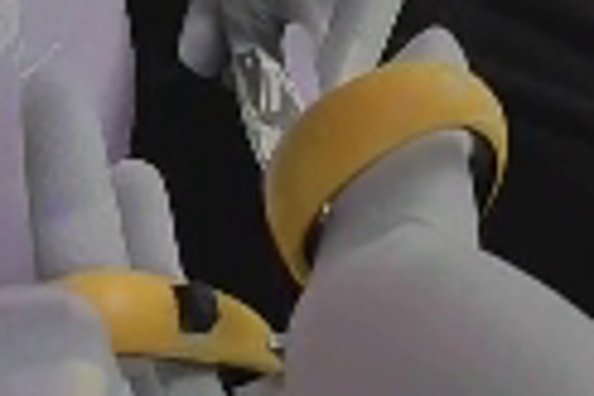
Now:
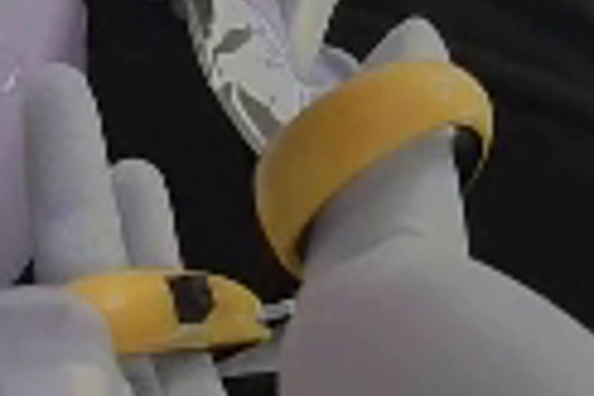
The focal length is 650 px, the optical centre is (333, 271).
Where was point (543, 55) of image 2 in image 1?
[570, 74]
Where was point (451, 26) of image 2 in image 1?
[475, 41]
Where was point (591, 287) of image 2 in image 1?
out of view
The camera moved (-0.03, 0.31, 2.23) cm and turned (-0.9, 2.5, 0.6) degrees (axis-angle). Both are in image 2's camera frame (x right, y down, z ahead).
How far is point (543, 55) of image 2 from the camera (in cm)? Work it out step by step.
Same point in image 1: (570, 74)
Lens distortion: too large to triangulate
Depth by eye: about 123.2 cm
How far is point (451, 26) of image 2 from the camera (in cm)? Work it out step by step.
Same point in image 1: (475, 41)
Lens distortion: too large to triangulate
Depth by eye: about 117.8 cm
